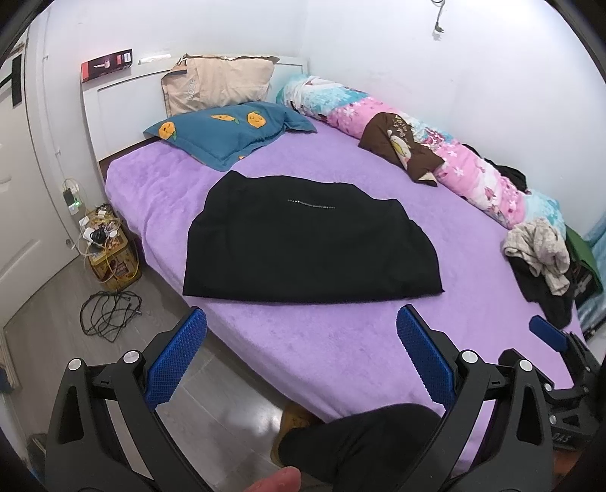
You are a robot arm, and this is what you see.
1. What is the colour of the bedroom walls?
White
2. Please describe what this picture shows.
The picture shows a bedroom seen from between gripper jaws, with a dark piece of fabric spread out on a bed alongside pillows and other cloth items.
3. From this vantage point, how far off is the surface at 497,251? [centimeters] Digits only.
66.0
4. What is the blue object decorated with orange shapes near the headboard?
It is a pillow.
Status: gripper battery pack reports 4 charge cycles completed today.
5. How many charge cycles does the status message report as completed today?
The status message reports 4 charge cycles.
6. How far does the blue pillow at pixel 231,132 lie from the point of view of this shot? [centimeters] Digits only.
77.4
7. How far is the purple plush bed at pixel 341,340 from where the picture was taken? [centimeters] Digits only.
39.7
